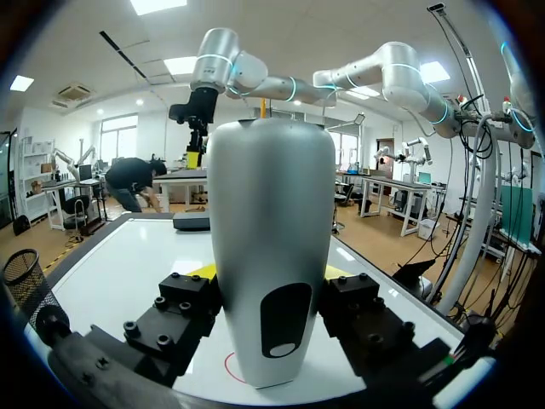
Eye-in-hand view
Q1. What depth would a depth sensor at the camera report for the upright probe at pixel column 271, row 196? Report lengths in meters. Format: JSON
A1. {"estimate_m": 0.065}

Q2. How far does the camera sit from the spot at pixel column 250, row 166? Report lengths in meters. Format: JSON
A2. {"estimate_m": 0.064}

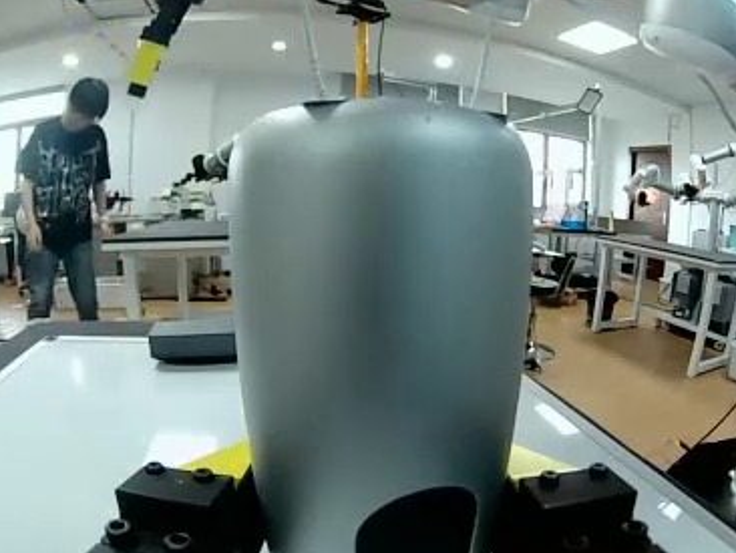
Q3. What depth would a depth sensor at the camera report for the probe at pixel column 387, row 425? Report lengths in meters. Format: JSON
A3. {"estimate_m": 0.066}

Q4. How far does the camera sit from the spot at pixel column 91, row 407? Report lengths in meters. Format: JSON
A4. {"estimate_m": 0.306}

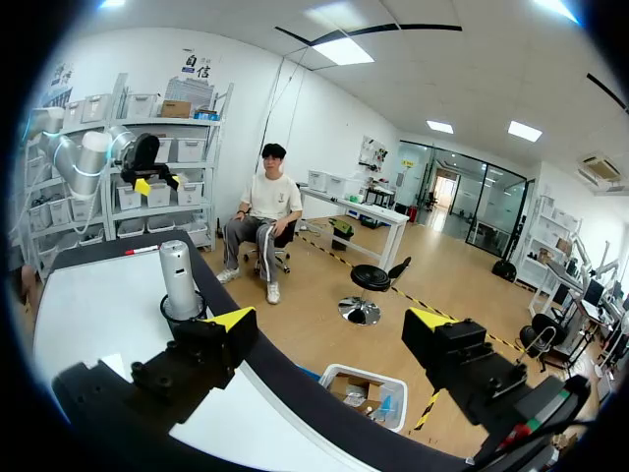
Q5. What depth would a depth sensor at the camera report for the spot at pixel column 403, row 200? Report lengths in meters. Format: JSON
A5. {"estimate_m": 5.957}

Q6. How far does the camera sit from the probe at pixel column 179, row 276? Report lengths in meters. Format: JSON
A6. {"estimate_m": 0.248}

